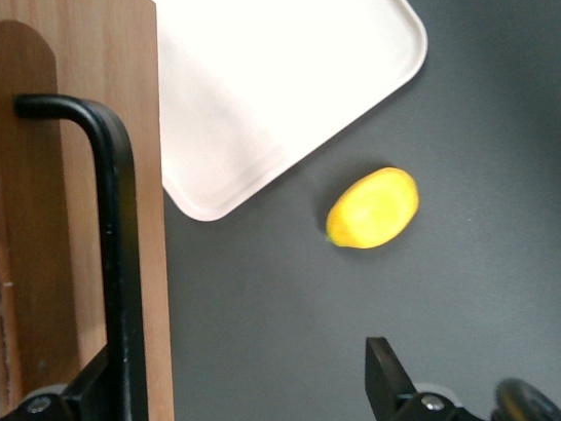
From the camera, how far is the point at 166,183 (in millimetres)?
391

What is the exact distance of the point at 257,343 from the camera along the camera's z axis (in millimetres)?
407

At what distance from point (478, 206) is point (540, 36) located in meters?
0.15

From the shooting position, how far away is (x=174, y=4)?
0.36 meters

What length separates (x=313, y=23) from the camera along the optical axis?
0.35m

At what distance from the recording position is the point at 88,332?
0.16 metres

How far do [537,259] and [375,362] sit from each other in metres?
0.30

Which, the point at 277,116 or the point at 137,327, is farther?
the point at 277,116

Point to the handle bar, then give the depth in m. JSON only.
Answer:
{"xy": [116, 250], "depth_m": 0.114}

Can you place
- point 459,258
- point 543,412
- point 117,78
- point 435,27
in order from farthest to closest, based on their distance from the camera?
point 459,258 → point 435,27 → point 117,78 → point 543,412

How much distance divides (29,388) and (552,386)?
422 mm

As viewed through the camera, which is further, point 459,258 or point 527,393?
point 459,258

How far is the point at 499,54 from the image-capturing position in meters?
0.33

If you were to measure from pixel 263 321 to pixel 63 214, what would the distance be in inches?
11.16

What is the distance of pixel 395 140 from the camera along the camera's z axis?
35.4 cm

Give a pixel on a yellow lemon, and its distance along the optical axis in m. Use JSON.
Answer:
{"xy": [374, 208], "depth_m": 0.330}

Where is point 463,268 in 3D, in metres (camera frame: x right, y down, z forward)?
(0.166, 0.053, 0.363)

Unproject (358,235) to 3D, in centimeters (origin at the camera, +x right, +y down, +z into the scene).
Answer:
(6.5, 2.1, 33.4)

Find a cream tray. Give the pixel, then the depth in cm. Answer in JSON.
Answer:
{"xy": [266, 65], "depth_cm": 35.8}

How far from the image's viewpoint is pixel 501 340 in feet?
1.21
